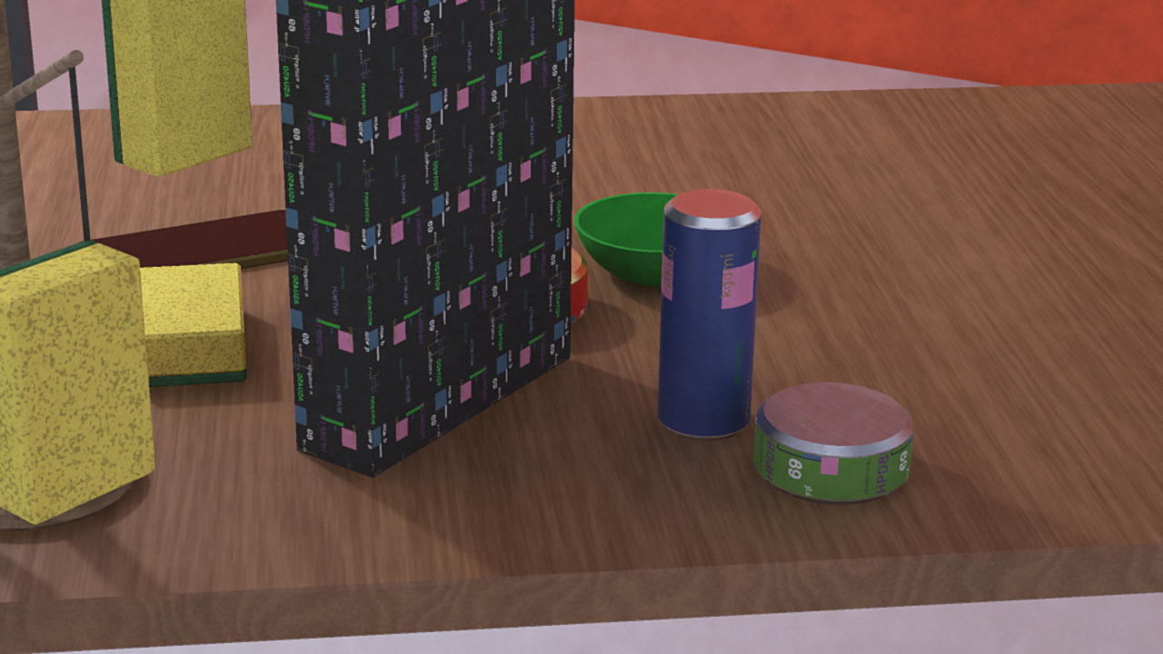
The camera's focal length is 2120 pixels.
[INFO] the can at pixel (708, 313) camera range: 1154mm
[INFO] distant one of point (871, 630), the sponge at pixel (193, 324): point (871, 630)
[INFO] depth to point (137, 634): 1040mm
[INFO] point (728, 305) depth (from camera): 1154mm
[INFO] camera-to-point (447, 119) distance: 1121mm
